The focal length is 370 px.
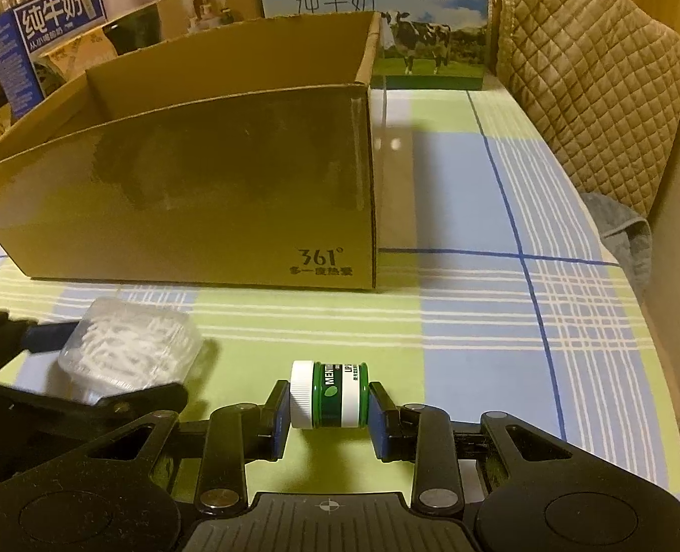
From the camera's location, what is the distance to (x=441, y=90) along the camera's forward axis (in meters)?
0.439

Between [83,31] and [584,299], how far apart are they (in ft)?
2.588

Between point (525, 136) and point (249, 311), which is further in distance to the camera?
point (525, 136)

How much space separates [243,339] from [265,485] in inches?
3.48

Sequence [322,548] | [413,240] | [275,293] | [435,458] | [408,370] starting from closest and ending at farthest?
[322,548] < [435,458] < [408,370] < [275,293] < [413,240]

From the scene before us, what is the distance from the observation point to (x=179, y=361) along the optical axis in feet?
0.599

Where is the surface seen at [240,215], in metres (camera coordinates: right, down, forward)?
(-0.052, -0.032, 0.189)

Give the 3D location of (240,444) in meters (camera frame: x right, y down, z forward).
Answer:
(-0.022, 0.037, 0.074)

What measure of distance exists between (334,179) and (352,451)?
12.9 centimetres

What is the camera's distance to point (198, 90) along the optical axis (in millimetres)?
338

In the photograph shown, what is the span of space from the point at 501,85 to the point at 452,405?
1.569 ft

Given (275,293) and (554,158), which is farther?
(554,158)

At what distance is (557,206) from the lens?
273 millimetres

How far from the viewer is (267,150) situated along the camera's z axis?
15.7 centimetres

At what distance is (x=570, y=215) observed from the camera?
266 mm

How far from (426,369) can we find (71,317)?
0.262 metres

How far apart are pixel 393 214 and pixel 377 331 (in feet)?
0.341

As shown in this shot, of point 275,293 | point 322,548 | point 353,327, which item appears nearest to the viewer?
point 322,548

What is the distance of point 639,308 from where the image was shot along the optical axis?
7.94 inches

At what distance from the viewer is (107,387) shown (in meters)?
0.167

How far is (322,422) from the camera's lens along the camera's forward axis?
0.130 m

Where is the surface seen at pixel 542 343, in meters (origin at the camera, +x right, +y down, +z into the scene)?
(0.120, 0.038, 0.194)
